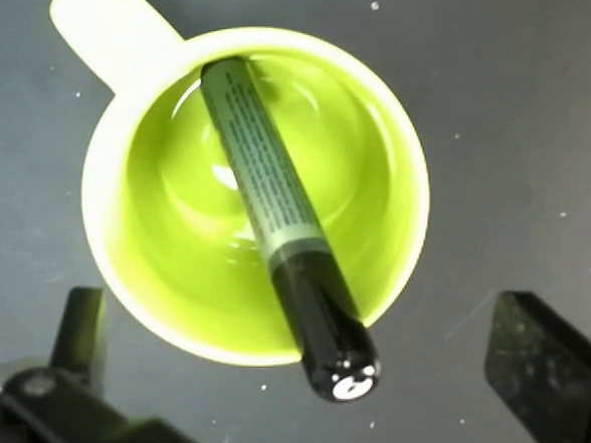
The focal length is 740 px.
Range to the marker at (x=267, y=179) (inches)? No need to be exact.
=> Estimated at 8 inches.
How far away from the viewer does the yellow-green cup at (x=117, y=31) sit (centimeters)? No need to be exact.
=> Approximately 21 centimeters.
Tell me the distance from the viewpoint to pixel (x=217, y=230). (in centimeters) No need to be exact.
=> It's roughly 26 centimeters from the lens.
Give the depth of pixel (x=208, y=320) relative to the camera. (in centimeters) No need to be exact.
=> Looks like 21 centimeters.
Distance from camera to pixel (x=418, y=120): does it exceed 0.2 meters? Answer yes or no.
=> Yes
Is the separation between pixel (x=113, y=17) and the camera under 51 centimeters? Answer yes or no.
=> Yes
